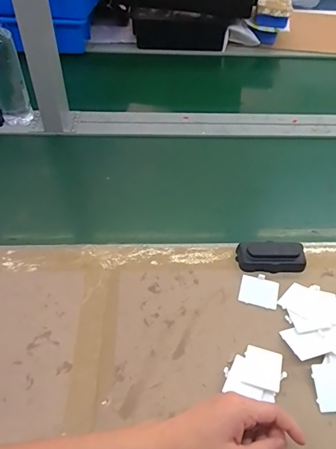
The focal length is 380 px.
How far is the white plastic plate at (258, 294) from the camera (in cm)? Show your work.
Endpoints: (239, 286), (278, 294)
Actual span ≈ 5.9 cm
Apparent span = √((278 − 239)² + (294 − 286)²) = 40 px
Depth = focal length × actual span ÷ apparent span = 380 × 5.9 ÷ 40 = 56.0 cm
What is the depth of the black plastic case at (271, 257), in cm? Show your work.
Endpoints: (235, 257), (305, 257)
Actual span ≈ 11.1 cm
Apparent span = 305 − 235 = 70 px
Depth = focal length × actual span ÷ apparent span = 380 × 11.1 ÷ 70 = 60.3 cm
